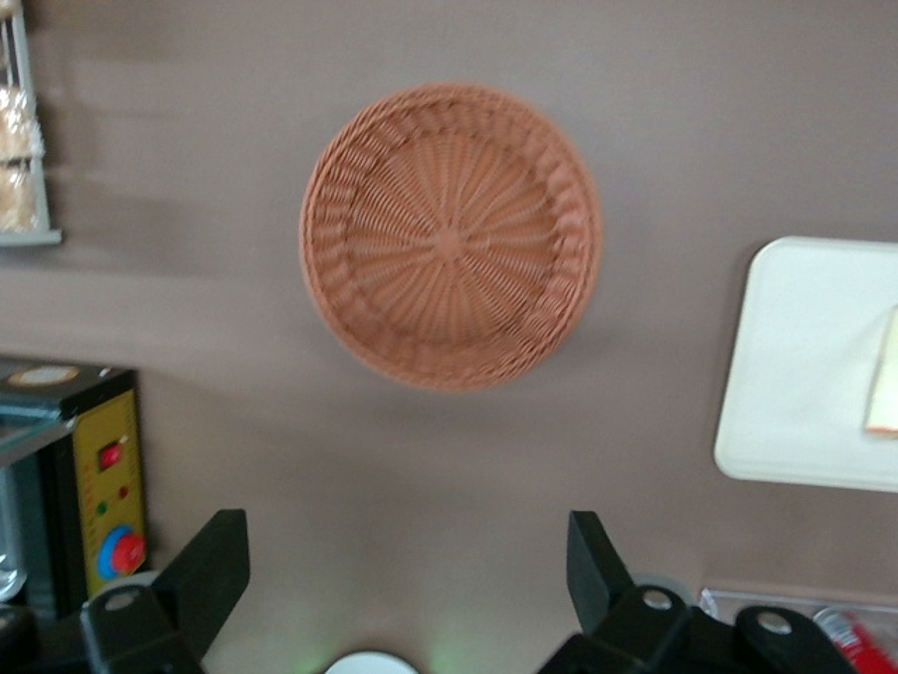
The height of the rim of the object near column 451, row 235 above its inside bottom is 1.8 inches.
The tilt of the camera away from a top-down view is 14 deg.
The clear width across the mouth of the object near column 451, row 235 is 10.8 inches.
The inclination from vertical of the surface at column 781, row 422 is 89 deg.
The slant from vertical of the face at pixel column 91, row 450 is 1 deg.
